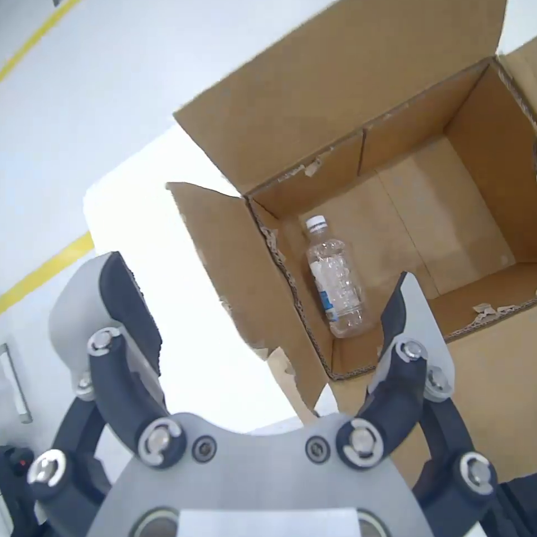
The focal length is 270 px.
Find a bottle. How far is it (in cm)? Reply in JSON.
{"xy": [338, 286], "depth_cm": 38.5}
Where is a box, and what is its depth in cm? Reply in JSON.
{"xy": [460, 167], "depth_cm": 39.1}
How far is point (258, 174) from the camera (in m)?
0.292
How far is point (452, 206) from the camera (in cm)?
39.4
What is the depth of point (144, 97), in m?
1.276
